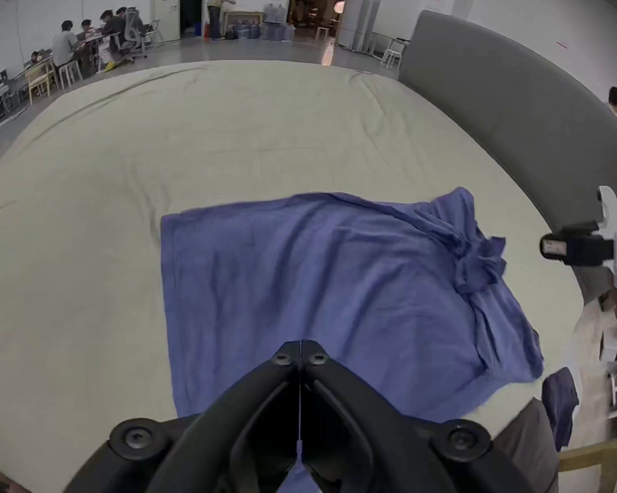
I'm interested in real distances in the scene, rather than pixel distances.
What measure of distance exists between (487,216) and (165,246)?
66.3 centimetres

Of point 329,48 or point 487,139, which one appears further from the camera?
point 329,48

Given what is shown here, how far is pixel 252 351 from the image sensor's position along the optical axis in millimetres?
224

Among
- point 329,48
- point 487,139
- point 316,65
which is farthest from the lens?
point 329,48

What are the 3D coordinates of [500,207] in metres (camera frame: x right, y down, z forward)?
(0.544, -0.106, 0.512)

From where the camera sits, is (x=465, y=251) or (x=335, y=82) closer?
(x=465, y=251)

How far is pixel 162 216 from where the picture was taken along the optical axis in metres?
0.296

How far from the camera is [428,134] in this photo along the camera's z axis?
657 mm

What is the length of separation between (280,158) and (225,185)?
0.124 m

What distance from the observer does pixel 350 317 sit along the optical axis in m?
0.266

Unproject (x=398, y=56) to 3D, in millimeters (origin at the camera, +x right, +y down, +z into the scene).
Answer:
(2157, -4376, 3967)

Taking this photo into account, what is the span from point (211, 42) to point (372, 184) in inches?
233.92

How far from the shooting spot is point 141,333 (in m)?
0.205

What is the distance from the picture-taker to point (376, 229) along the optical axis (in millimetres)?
353

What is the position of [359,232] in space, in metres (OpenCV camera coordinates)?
(0.077, -0.021, 0.343)

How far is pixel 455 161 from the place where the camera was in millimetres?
591

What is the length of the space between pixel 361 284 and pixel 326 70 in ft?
3.542

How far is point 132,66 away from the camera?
230.5 centimetres

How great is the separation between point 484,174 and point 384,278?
0.627 metres

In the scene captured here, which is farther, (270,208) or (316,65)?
(316,65)

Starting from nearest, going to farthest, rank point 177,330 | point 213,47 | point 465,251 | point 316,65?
point 177,330, point 465,251, point 316,65, point 213,47

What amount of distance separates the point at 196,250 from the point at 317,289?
0.161 metres

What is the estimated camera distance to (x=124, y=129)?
1.328ft
